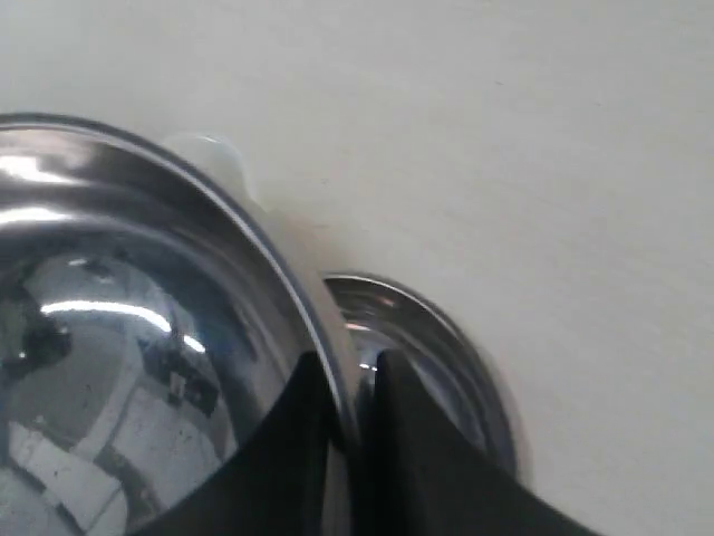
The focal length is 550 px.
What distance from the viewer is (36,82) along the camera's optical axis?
53.2 cm

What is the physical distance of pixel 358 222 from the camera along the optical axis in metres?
0.274

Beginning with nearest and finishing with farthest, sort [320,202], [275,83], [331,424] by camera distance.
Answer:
[331,424] → [320,202] → [275,83]

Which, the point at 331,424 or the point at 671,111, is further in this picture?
the point at 671,111

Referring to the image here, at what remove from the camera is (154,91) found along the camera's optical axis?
0.416m

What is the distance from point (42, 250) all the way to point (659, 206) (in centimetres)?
20.4

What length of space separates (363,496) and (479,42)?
235mm

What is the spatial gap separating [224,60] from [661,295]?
311 millimetres

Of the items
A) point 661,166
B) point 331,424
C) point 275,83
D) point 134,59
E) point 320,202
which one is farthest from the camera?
point 134,59

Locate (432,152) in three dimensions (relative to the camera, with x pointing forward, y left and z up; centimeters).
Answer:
(26.7, -3.7, 4.5)

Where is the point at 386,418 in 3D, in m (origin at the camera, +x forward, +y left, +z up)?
(0.088, -0.005, -0.027)

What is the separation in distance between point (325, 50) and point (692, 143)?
0.208 m

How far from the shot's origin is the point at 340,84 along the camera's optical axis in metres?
0.317

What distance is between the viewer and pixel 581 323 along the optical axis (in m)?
0.205

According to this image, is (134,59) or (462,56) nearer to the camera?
(462,56)

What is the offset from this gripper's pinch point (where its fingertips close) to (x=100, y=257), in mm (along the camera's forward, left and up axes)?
(21, 64, 29)

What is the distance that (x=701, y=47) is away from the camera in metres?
0.220

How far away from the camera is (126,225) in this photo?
0.140 meters

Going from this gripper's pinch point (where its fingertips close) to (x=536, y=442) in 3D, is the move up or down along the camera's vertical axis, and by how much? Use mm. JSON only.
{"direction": "down", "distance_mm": 38}

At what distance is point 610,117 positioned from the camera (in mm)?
228

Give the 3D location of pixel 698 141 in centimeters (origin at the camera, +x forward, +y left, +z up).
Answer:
(20.7, -12.8, 3.9)

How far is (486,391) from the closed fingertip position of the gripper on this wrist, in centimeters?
10.8

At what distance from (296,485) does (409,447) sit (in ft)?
0.059

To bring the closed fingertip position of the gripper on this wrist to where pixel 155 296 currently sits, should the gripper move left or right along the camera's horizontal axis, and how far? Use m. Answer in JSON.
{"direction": "left", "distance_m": 0.050}

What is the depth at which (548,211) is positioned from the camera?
0.227m

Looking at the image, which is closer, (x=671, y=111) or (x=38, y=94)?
(x=671, y=111)

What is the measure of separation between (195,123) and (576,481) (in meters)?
0.308
